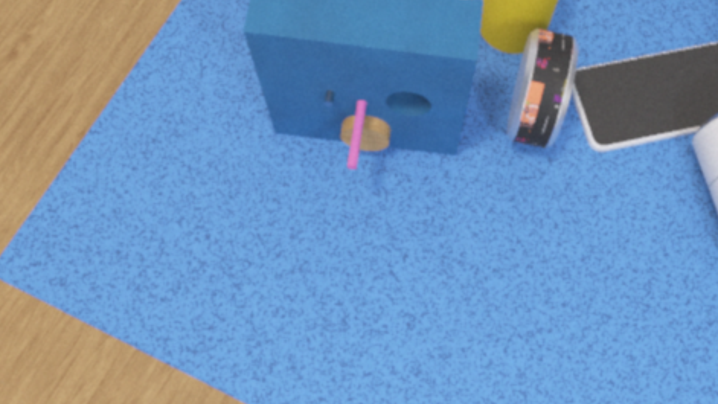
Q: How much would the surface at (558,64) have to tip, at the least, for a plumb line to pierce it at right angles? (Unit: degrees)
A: ~6 deg
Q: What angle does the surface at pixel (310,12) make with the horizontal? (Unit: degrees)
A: ~0 deg
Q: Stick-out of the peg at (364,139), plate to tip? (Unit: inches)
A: ~0.4 inches
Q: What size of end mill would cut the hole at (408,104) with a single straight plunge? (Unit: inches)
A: ~1.3 inches
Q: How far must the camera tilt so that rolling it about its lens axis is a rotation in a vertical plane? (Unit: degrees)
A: ~68 deg
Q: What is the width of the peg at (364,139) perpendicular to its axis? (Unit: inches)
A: ~1.4 inches
